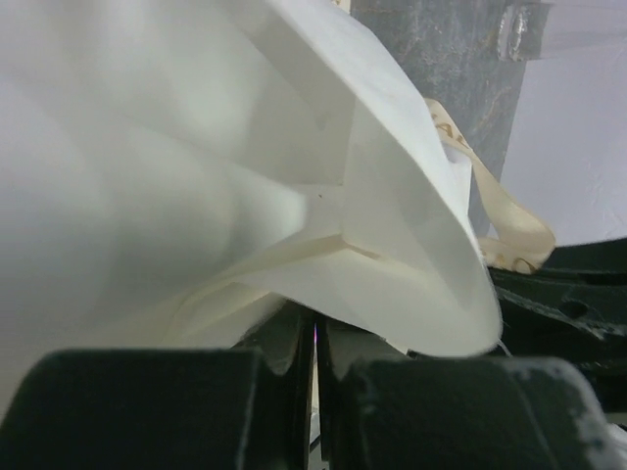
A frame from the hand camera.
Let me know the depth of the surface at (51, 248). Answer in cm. Looks like 12.6 cm.
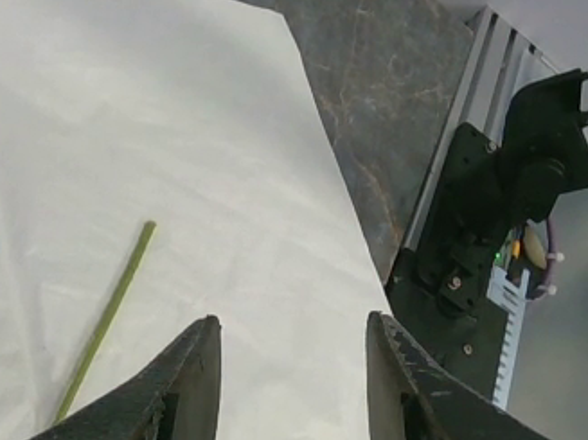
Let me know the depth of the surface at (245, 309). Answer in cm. Looks like 46.6 cm.
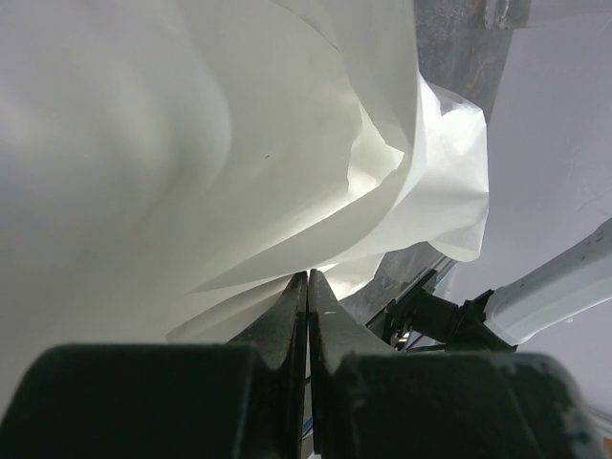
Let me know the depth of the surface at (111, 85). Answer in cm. Looks like 12.9 cm.
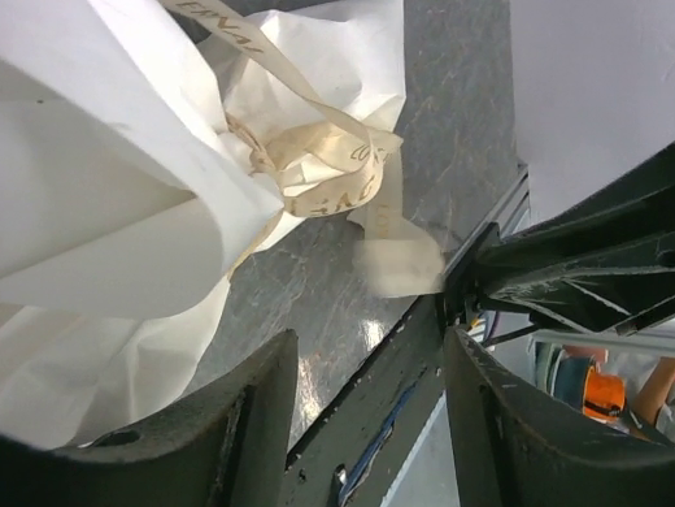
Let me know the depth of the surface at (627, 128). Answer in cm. Looks like 68.3 cm.
